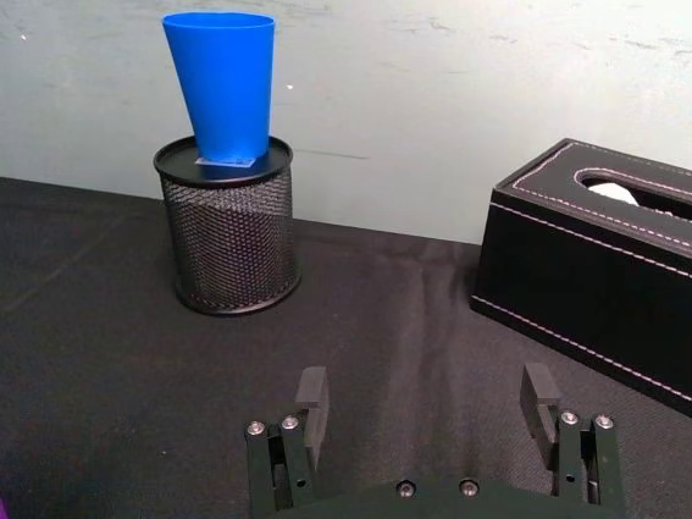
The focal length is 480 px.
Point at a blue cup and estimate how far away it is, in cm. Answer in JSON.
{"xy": [221, 49], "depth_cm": 26.0}
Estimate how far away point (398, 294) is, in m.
0.35
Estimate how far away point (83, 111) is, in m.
0.74
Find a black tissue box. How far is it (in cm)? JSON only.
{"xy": [657, 292], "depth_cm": 25.1}
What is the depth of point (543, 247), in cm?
28.3
